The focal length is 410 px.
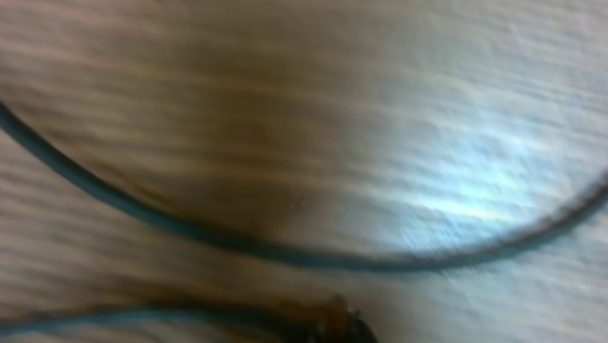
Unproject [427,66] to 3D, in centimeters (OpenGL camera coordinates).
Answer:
(3.0, 2.5, -9.9)

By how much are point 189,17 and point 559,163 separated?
0.319 ft

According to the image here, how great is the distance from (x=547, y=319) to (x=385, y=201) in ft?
0.167

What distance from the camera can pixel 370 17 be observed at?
0.101 metres

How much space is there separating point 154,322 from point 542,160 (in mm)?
105

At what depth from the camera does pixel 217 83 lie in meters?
0.104

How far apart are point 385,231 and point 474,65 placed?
0.046 metres

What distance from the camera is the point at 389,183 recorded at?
0.100 metres

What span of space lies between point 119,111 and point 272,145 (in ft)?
0.127

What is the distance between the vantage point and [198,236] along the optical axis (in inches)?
4.09

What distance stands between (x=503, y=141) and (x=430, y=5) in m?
0.037

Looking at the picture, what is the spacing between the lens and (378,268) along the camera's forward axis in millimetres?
101

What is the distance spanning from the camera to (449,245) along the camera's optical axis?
0.324ft

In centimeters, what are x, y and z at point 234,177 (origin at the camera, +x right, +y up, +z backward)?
(-1.7, -0.2, -10.4)

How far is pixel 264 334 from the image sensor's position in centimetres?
10.3

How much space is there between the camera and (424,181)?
0.099m

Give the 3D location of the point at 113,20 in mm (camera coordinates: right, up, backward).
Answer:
(-46, 37, -107)

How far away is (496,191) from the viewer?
0.321ft
